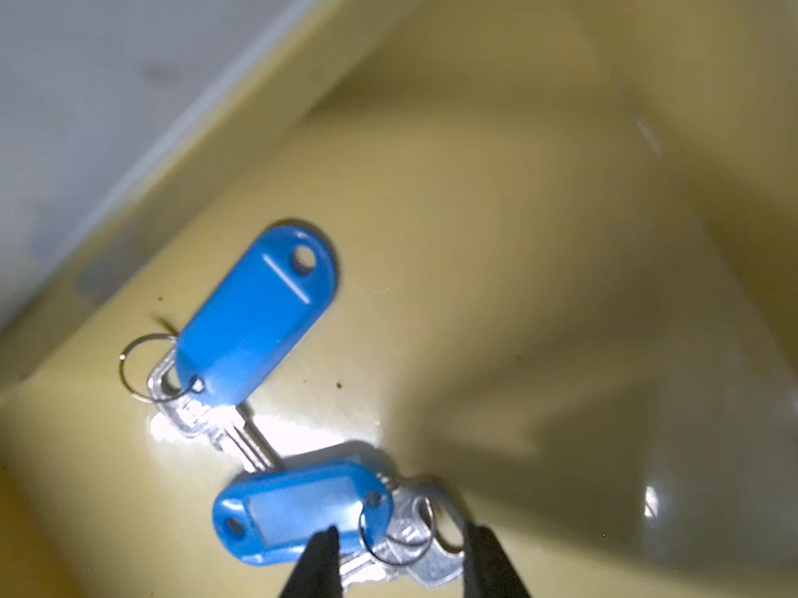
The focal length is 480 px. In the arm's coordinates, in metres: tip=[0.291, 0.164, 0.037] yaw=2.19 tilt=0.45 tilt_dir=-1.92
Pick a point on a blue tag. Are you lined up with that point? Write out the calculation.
Blue tag: pixel (247, 328)
Where the gripper would land: (418, 483)
Gap right in the image ≈ -0.043 m
Gap up in the image ≈ 0.034 m
Image right, in the arm's axes = (cos(yaw), sin(yaw)) = (cos(2.19), sin(2.19)) = (-0.580, 0.814)
Image up, in the arm's axes = (-sin(yaw), cos(yaw)) = (-0.814, -0.580)
Move = gap right × image right + gap up × image up = -0.043 × (-0.580, 0.814) + 0.034 × (-0.814, -0.580) = (-0.003, -0.055) m
Target = tip + move = (0.291, 0.164) + (-0.003, -0.055) = (0.288, 0.109) m
Length of the move = √((-0.003)² + (-0.055)²) = 0.055 m
Lined up (within 0.02 m)? 0.055 ≥ 0.02, so no
